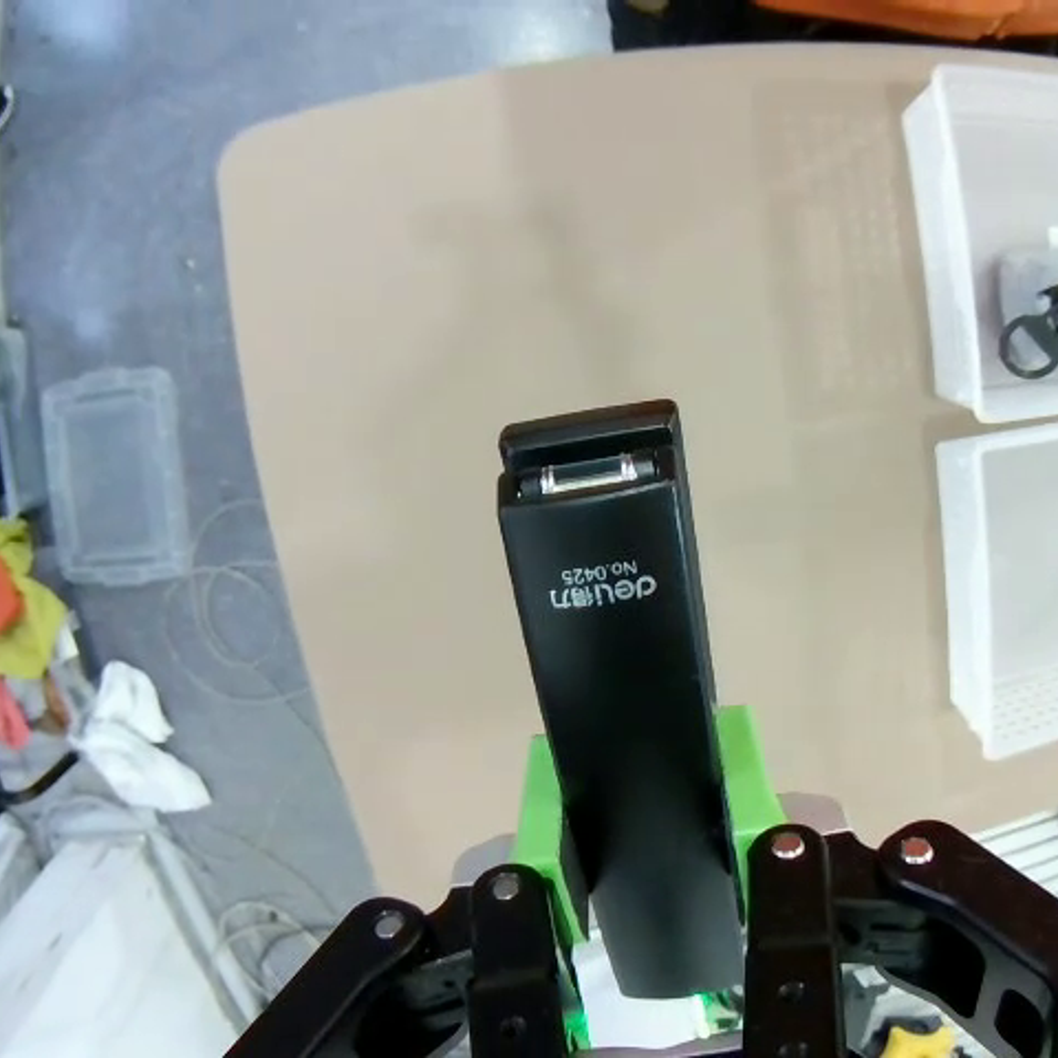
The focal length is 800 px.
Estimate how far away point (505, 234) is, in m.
0.45
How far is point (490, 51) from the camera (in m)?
1.19
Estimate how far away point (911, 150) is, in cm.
45.1
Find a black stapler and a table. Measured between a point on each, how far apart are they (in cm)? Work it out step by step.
Black stapler: pixel (613, 684), depth ≈ 11.9 cm
Table: pixel (578, 245), depth ≈ 45.7 cm
Offset across the image ≈ 20.0 cm
Depth offset = 45.7 - 11.9 = 33.8 cm
Distance = sqrt(offset across the image^2 + depth offset^2) = sqrt(20.0^2 + 33.8^2) = 39.3 cm
